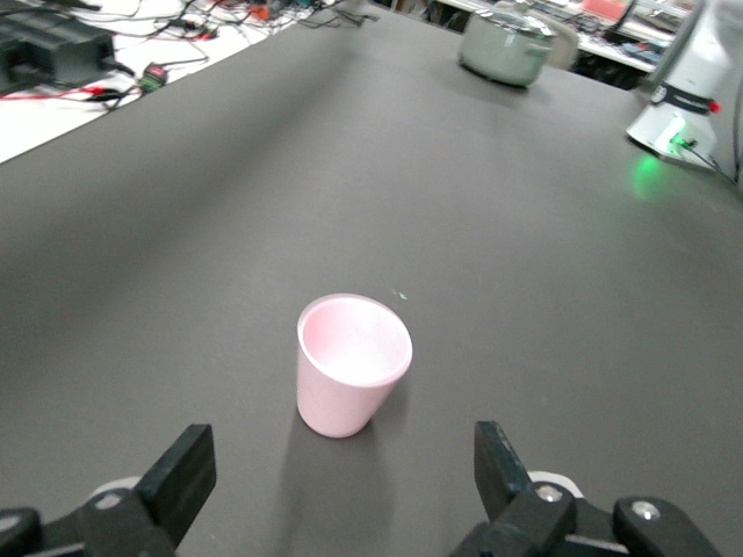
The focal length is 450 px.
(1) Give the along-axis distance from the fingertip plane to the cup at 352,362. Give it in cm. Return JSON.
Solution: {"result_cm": 17.7}
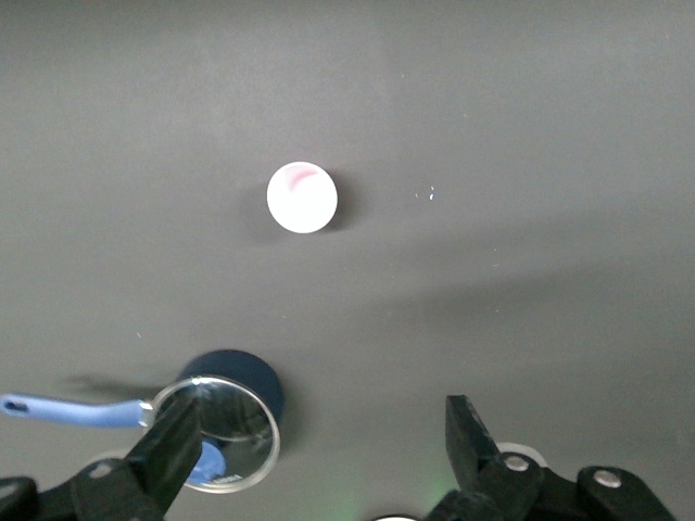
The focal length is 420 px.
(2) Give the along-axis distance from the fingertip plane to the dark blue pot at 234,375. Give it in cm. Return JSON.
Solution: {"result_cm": 37.1}
